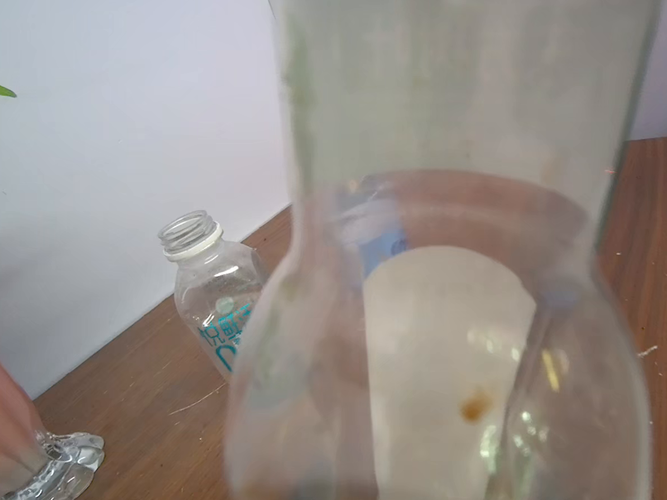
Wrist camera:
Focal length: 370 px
Quick one: depth of the point at [656, 112], in millimetres? Tell me briefly. Answer: About 465 mm from the camera.
Camera-to-point at [199, 264] range, in millimetres? Tell me briefly. Answer: Roughly 292 mm from the viewpoint.
Distance, the point at [656, 112] to the point at [62, 299], in millimetres? Tell me briefly. Answer: Around 854 mm.
What depth would a depth sensor at the camera report for the point at [74, 214], in millimetres? Answer in a sentence. Answer: It's 576 mm away.
How far does the camera sit from the point at [138, 1], in millimetres? Tell me briefly. Answer: Depth: 614 mm.
Estimate how far from the lens the point at [62, 299] is. Give it in millimetres. Tell me briefly. Answer: About 571 mm from the camera.
Please estimate how far the point at [74, 214] lies from the point at [19, 251]. Give it in millimetres. Answer in a sentence. Answer: I'd say 68 mm.
Of the point at [19, 251] and the point at [134, 488], which has the smaller depth? Tell me briefly. Answer: The point at [134, 488], I think.
